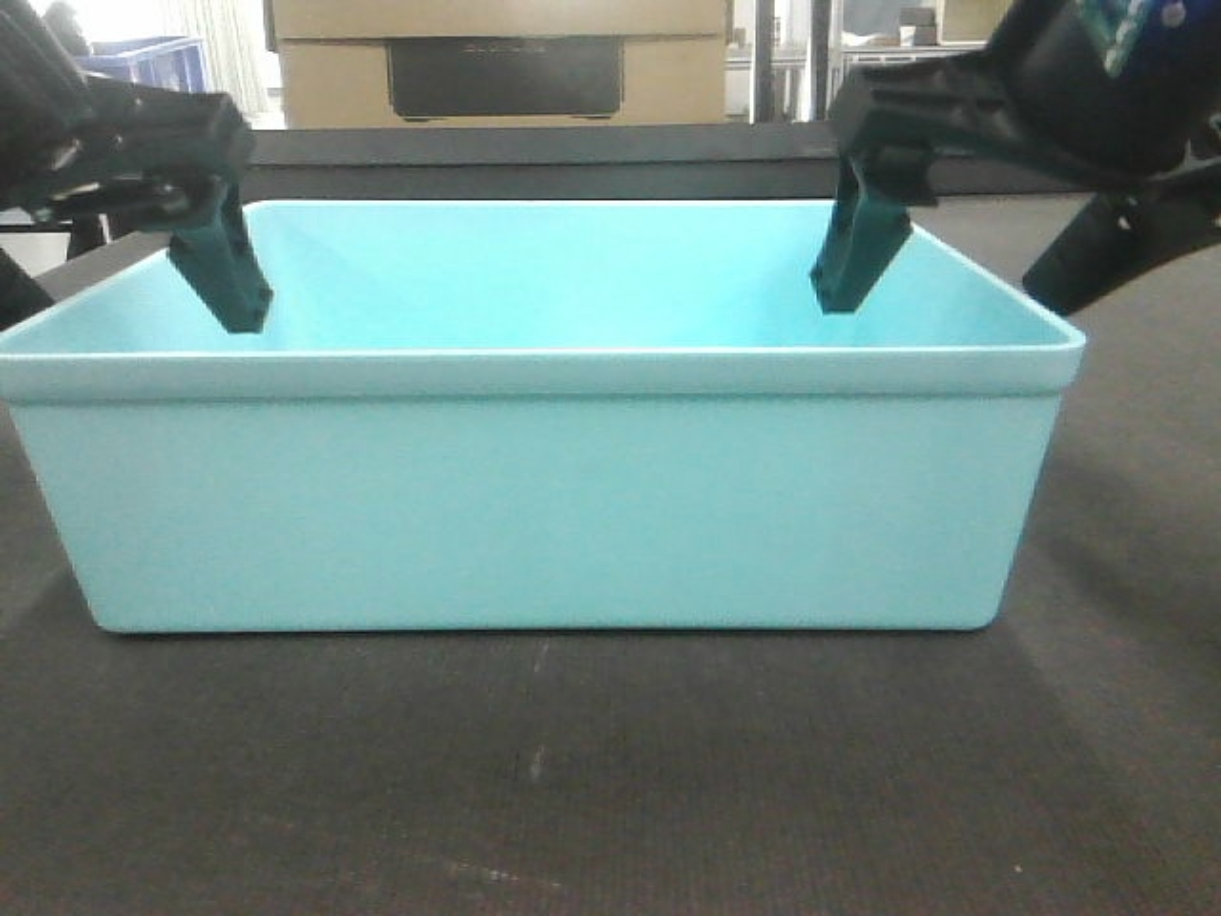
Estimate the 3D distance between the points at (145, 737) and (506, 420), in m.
0.138
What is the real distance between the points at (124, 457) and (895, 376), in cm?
22.7
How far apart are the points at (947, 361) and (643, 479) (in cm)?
9.3
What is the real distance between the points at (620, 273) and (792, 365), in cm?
24.3
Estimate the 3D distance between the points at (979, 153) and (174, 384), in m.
0.243
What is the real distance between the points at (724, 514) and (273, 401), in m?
0.138
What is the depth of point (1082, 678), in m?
0.288
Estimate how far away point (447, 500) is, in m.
0.289
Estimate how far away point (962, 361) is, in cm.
26.3
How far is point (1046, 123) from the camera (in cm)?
27.6
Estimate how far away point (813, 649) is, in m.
0.304
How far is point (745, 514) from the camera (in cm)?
28.9
